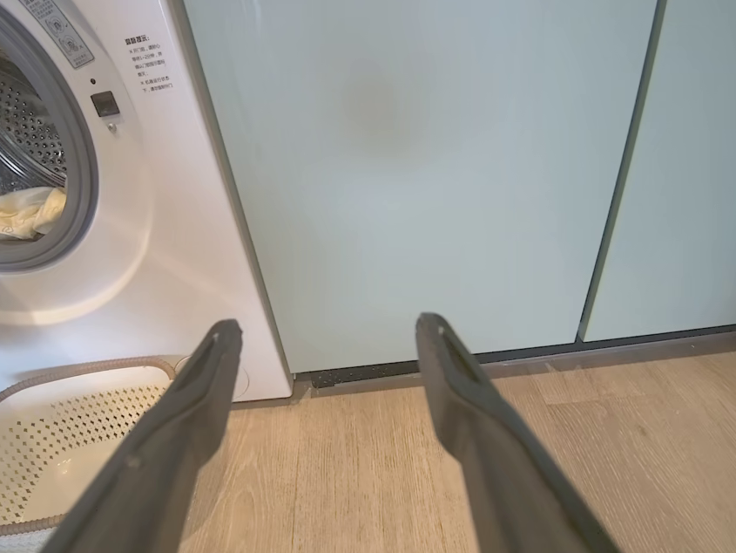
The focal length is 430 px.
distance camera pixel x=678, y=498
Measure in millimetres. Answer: 529 millimetres
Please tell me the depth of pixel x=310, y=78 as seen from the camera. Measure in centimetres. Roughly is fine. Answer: 39 centimetres
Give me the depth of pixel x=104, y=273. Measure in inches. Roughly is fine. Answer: 20 inches
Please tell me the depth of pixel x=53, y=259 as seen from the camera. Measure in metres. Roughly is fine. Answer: 0.50 metres
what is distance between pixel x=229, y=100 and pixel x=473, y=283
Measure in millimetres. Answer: 357 millimetres
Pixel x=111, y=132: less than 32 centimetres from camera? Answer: no
